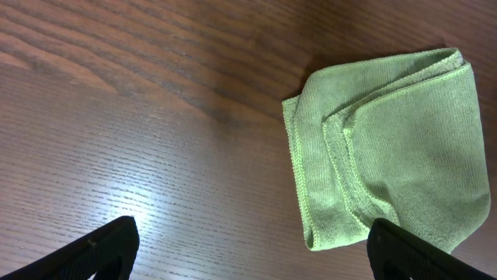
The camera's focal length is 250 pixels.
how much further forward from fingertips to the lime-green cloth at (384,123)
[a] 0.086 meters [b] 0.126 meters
b
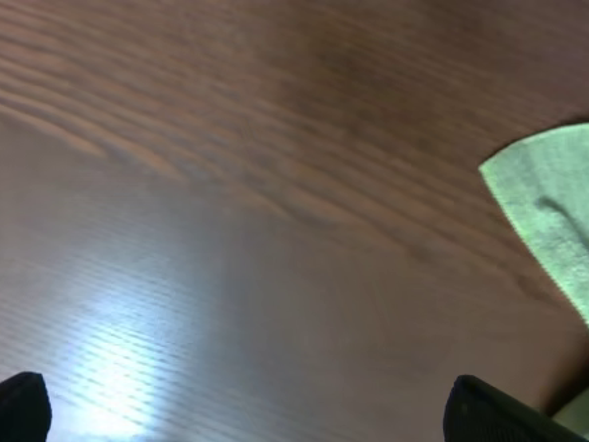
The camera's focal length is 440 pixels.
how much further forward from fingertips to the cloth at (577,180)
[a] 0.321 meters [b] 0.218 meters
b
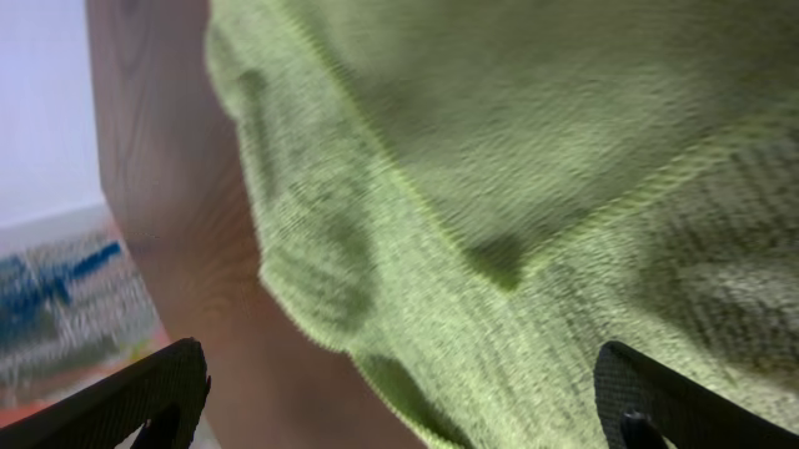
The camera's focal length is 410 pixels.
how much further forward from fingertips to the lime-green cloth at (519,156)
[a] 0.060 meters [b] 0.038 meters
b
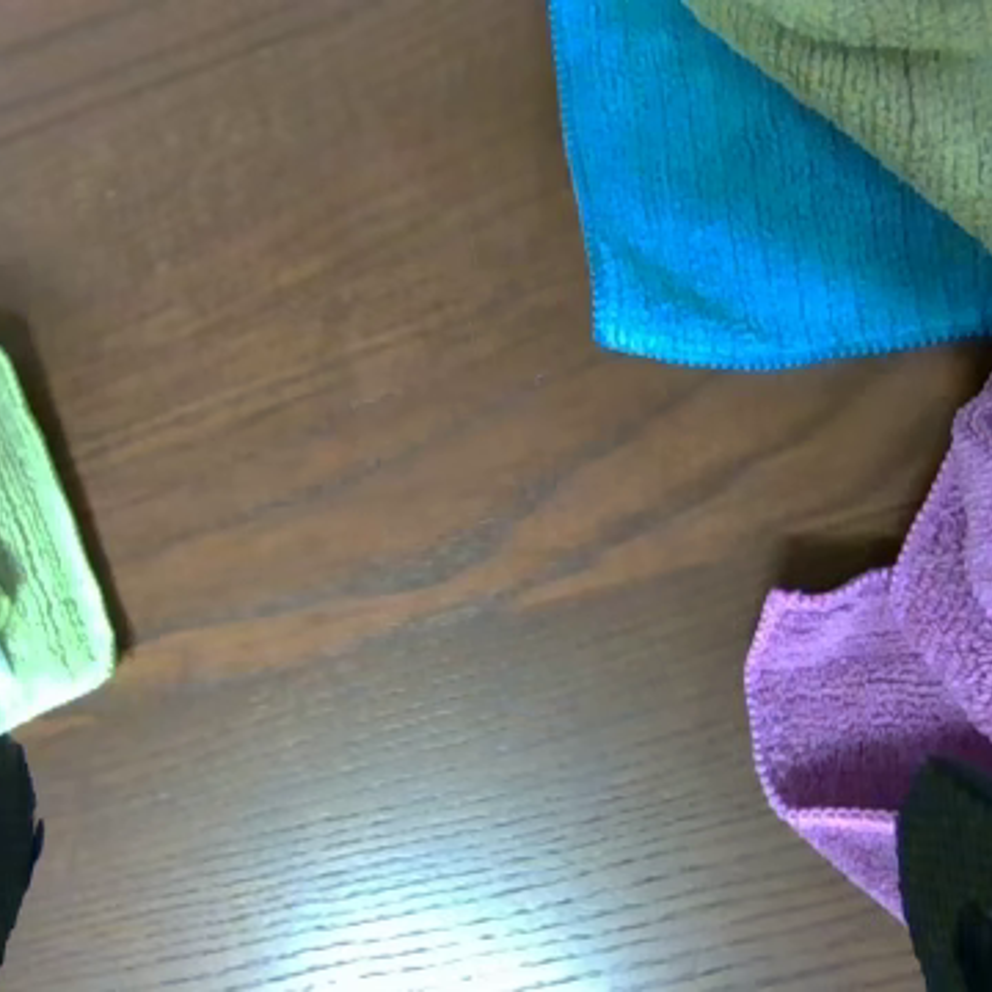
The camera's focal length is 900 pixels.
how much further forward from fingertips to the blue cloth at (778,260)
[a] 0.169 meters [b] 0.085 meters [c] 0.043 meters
a
